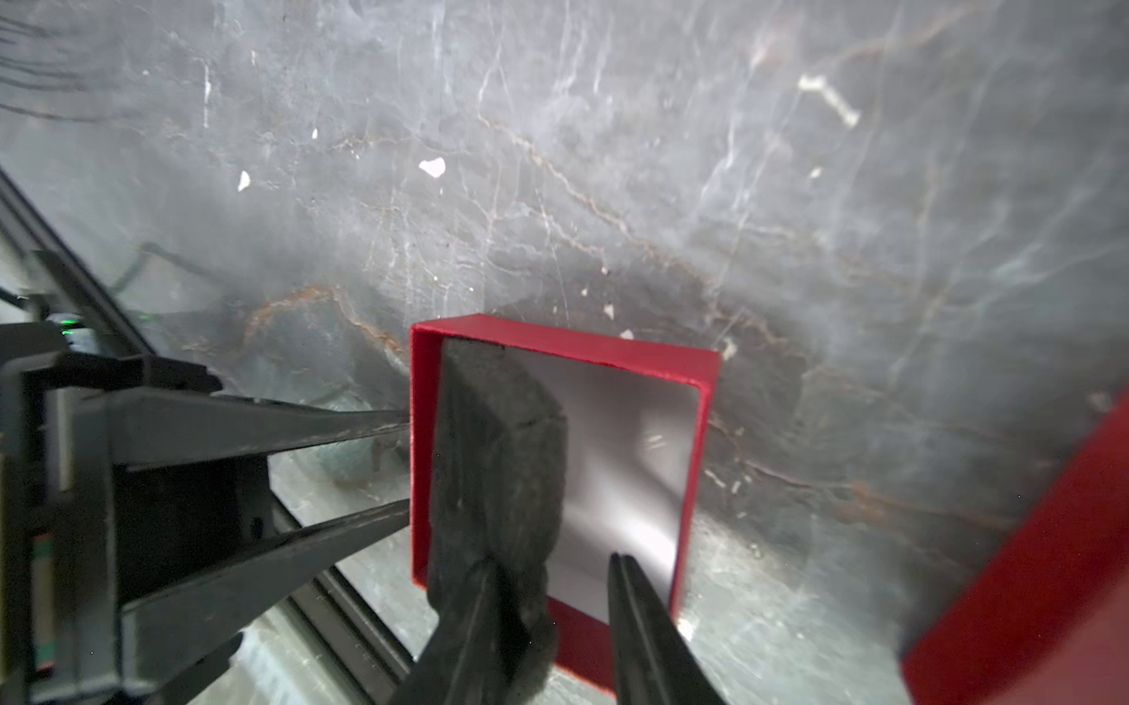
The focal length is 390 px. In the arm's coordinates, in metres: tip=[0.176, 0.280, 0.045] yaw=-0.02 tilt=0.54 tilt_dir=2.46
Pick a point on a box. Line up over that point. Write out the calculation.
Box: pixel (644, 507)
Where the gripper would land: (555, 575)
Gap right in the picture ≈ 0.013 m
Gap up in the picture ≈ 0.002 m
Picture right, in the arm's axes = (cos(yaw), sin(yaw)) = (cos(-0.02), sin(-0.02)) = (1.000, -0.020)
Picture up, in the arm's axes = (-sin(yaw), cos(yaw)) = (0.020, 1.000)
Move = gap right × picture right + gap up × picture up = 0.013 × (1.000, -0.020) + 0.002 × (0.020, 1.000) = (0.013, 0.002) m
New position = tip + move = (0.176, 0.280) + (0.013, 0.002) = (0.189, 0.282) m
Length of the move = √(0.013² + 0.002²) = 0.013 m
Lined up already (within 0.02 m)? 0.013 < 0.02, so yes
